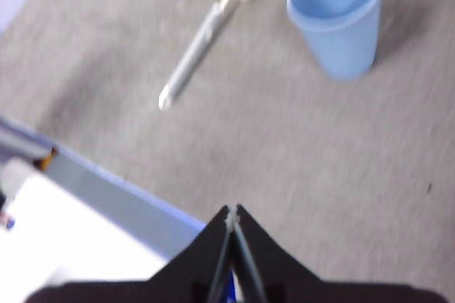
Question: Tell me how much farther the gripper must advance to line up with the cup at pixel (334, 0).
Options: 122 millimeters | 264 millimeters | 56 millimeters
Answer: 264 millimeters

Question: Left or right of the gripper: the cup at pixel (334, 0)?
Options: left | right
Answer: right

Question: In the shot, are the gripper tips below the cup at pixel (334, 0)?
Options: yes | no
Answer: yes

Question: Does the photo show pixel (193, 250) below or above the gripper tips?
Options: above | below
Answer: below

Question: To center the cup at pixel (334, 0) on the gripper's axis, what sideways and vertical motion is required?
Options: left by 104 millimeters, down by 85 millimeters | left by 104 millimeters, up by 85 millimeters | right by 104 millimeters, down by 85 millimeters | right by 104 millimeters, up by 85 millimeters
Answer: right by 104 millimeters, up by 85 millimeters

